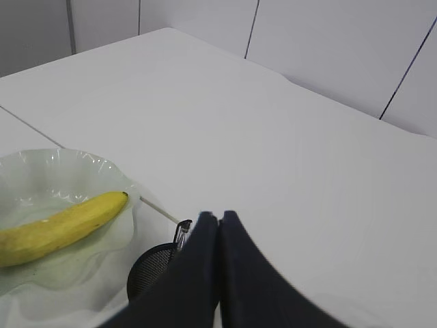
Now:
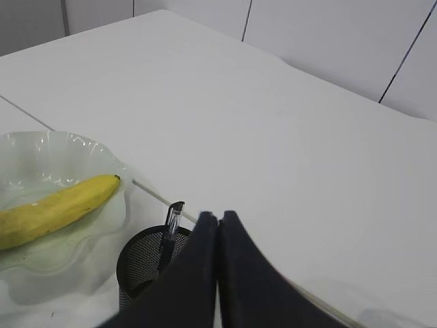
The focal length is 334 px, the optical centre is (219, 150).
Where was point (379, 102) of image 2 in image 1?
[379, 119]
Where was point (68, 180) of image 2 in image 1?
[76, 197]
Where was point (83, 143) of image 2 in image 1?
[92, 161]
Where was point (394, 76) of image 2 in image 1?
[394, 93]
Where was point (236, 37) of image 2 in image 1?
[239, 55]
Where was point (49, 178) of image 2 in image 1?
[58, 194]
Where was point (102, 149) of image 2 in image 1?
[110, 167]
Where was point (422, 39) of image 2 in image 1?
[421, 57]
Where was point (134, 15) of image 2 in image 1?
[139, 33]
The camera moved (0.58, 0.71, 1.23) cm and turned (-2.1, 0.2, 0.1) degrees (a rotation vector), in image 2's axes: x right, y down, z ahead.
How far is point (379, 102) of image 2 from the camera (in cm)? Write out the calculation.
In image 1: (379, 119)
Lens distortion: small
With the camera's turn undone = (379, 119) rotated by (2.1, -0.2, -0.1) degrees = (378, 106)
Shift in y = 106 - 102 = 4 px, too small to triangulate
Estimated depth ≈ 84.2 cm
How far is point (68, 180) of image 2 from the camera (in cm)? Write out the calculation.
In image 1: (76, 197)
Lens distortion: small
With the camera's turn undone = (76, 197) rotated by (2.1, -0.2, -0.1) degrees = (75, 185)
Shift in x = 75 - 68 = 7 px, too small to triangulate
Estimated depth ≈ 46.6 cm
